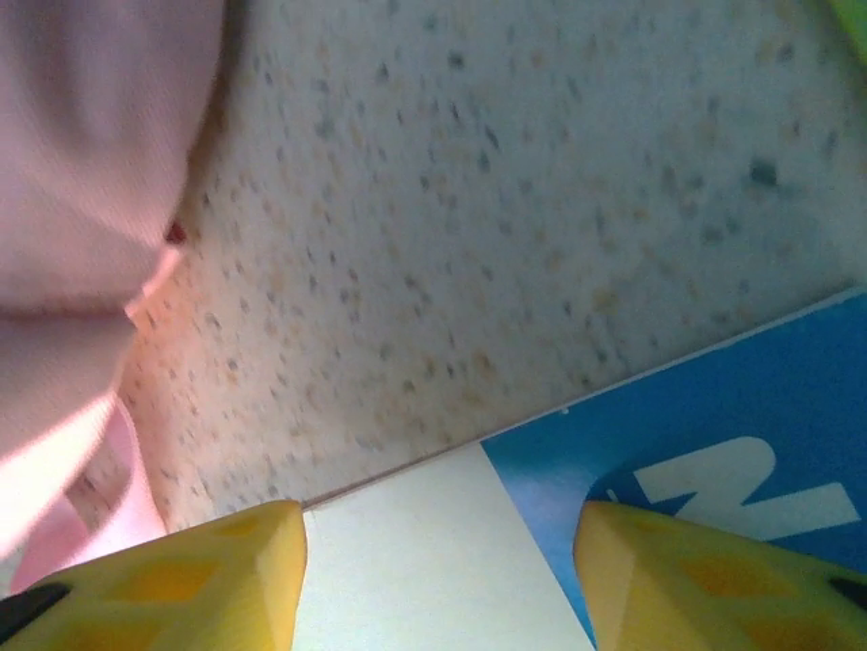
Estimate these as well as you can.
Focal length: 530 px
- How big is the sideways gap from the hand to the student bag at (81, 163), and which way (meters)? Roughly is fine.
= left by 0.06
- Determine the axial distance between the fingertips and the student bag at (81, 163). I need it in meters. Roughly is fine. Digits only.
= 0.02
- For the fingertips to meet the notebook at (447, 563), what sideways, vertical and forward/back shift is required (meters)? Roughly is fine.
= right by 0.00 / down by 0.02 / forward by 0.01
- wrist view, fingers at the student bag at (81, 163), up or down?
= up
